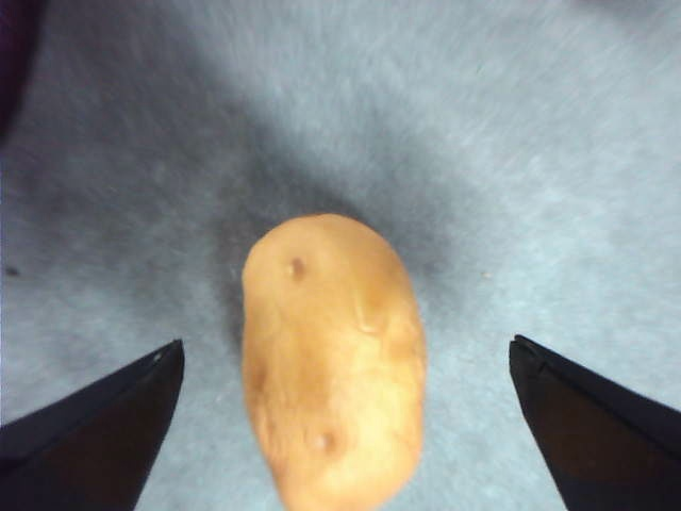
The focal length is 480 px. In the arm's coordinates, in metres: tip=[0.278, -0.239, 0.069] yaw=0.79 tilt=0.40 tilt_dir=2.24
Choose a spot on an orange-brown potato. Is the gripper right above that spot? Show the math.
Orange-brown potato: pixel (332, 357)
Spot straight below the gripper: (348, 353)
Gap right in the image: about -0.004 m
Gap up in the image: about -0.001 m
Image right, in the arm's axes = (cos(yaw), sin(yaw)) = (cos(0.79), sin(0.79)) = (0.704, 0.710)
Image up, in the arm's axes = (-sin(yaw), cos(yaw)) = (-0.710, 0.704)
Move = gap right * image right + gap up * image up = -0.004 * (0.704, 0.710) + (-0.001) * (-0.710, 0.704) = (-0.002, -0.004) m
New position = tip + move = (0.278, -0.239) + (-0.002, -0.004) = (0.276, -0.243) m
Length of the move = sqrt((-0.002)^2 + (-0.004)^2) = 0.004 m
Lined up (within 0.02 m)? 0.004 < 0.02, so yes
